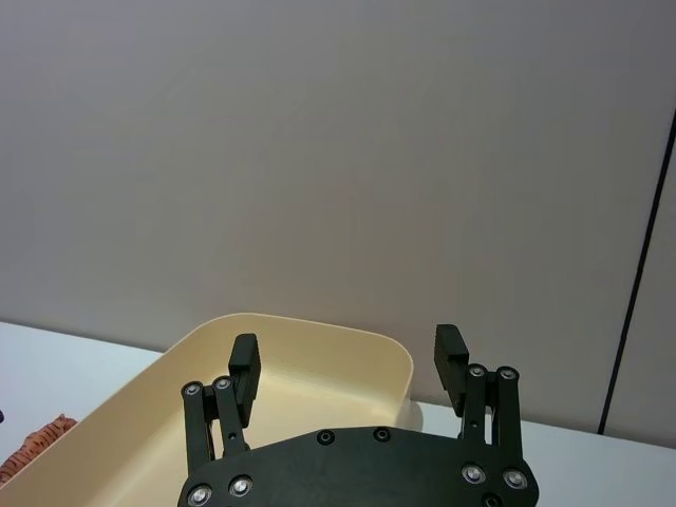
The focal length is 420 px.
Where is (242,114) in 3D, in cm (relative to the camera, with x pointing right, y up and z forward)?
(-8.2, 12.2, 36.2)

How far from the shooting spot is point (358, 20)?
0.300 meters

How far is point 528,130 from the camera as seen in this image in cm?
29.4

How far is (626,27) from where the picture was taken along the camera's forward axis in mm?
252

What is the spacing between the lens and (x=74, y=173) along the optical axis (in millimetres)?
462

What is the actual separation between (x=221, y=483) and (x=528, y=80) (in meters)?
0.296

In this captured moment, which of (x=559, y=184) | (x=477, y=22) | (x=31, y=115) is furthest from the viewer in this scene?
(x=31, y=115)

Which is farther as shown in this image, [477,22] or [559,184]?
[559,184]

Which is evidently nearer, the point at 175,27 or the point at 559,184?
the point at 559,184

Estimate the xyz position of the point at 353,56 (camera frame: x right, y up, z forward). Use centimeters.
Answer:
(1.3, 14.9, 31.2)

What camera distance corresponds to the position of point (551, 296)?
13.52 inches

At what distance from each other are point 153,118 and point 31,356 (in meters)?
0.399

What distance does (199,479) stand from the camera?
0.107 m

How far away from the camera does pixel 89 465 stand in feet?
1.134

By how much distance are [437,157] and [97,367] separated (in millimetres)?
492

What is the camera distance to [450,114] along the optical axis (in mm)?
307

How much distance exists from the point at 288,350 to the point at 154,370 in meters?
0.138

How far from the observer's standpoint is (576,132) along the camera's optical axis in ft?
0.933

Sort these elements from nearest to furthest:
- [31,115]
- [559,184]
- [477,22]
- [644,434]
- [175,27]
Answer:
1. [477,22]
2. [559,184]
3. [175,27]
4. [644,434]
5. [31,115]

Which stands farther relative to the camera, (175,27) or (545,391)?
(545,391)

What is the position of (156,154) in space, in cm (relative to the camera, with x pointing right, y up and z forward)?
(-17.9, 9.9, 41.4)

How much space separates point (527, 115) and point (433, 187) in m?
0.084

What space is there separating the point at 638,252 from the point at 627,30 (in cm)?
15.3
